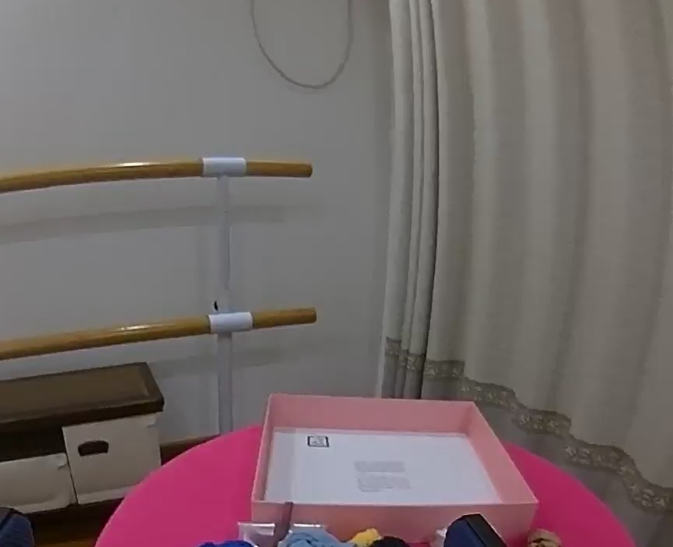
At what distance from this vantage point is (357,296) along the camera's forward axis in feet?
7.154

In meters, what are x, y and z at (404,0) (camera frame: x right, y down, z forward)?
(0.327, -1.085, 1.720)

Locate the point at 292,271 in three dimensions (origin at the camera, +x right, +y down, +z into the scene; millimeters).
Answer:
(-181, -6, 1998)

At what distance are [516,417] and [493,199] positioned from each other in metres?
0.680

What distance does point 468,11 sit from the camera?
144.2cm

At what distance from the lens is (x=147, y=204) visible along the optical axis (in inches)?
64.64

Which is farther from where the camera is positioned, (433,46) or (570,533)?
(433,46)

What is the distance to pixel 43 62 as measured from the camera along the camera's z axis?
139.0 centimetres

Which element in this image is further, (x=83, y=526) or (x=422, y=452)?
(x=83, y=526)

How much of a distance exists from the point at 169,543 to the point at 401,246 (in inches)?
64.95

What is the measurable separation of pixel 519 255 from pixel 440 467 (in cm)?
103.5

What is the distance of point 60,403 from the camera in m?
1.307

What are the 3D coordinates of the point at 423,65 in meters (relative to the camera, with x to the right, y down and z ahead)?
(0.346, -0.756, 1.649)

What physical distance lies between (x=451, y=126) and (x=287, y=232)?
0.779 metres

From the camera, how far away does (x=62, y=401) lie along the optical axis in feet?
4.334

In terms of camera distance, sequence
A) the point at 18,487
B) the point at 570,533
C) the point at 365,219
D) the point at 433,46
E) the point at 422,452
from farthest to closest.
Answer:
1. the point at 365,219
2. the point at 433,46
3. the point at 18,487
4. the point at 422,452
5. the point at 570,533

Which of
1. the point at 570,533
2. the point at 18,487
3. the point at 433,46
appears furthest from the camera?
the point at 433,46

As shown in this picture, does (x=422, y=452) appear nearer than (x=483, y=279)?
Yes

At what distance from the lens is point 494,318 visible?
1535mm

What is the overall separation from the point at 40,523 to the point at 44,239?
1028 mm

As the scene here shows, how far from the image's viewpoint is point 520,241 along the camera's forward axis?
1476mm

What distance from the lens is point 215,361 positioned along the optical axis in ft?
6.156

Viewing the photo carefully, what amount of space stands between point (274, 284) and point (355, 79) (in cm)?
97.4
